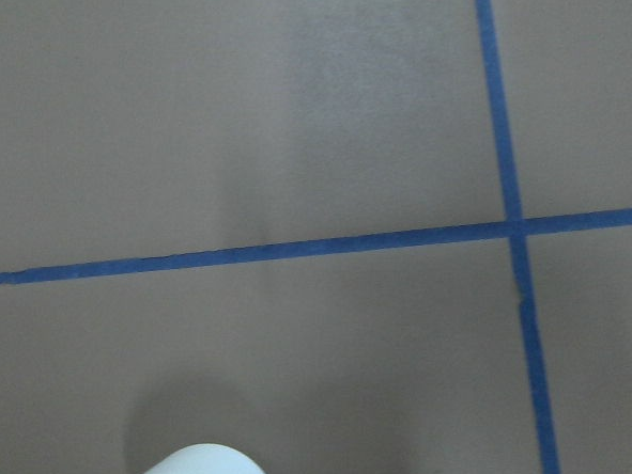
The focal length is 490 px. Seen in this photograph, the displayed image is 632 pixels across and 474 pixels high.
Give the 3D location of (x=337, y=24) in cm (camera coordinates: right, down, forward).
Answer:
(1.4, -14.3, 33.2)

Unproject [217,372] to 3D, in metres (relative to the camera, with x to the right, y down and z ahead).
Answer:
(-0.063, 0.087, 0.317)

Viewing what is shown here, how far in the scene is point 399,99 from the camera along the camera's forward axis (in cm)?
32.1

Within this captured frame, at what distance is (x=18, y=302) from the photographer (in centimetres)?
34.0

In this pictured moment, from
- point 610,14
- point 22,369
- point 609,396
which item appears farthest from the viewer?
point 22,369

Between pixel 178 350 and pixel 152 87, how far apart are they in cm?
18.3

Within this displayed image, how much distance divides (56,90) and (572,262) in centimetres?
36.7

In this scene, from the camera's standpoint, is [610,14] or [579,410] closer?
[579,410]

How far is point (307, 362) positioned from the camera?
0.31 m

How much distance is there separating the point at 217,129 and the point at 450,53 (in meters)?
0.16

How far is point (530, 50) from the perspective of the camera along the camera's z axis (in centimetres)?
31.3

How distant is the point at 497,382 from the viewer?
0.29 meters

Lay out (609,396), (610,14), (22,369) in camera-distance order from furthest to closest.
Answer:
1. (22,369)
2. (610,14)
3. (609,396)

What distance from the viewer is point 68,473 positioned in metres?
0.32

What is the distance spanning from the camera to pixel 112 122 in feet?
1.14

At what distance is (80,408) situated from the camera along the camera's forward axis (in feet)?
1.07

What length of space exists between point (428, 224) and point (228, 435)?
0.18 meters

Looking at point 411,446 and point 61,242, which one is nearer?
point 411,446

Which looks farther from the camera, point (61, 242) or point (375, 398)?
point (61, 242)

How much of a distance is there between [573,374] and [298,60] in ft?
0.85

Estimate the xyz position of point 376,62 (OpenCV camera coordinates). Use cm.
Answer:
(4.0, -11.5, 32.5)

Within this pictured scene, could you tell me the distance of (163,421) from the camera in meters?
0.32

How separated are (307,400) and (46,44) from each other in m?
0.32
